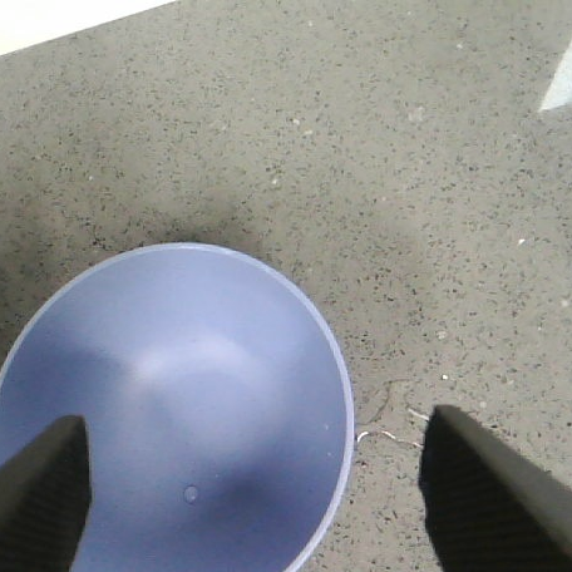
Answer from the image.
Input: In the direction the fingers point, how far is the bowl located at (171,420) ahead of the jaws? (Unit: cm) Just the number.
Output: 17.1
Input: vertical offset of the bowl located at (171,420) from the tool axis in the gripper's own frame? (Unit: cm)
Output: 10.2 down
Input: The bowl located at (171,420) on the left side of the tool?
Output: Yes
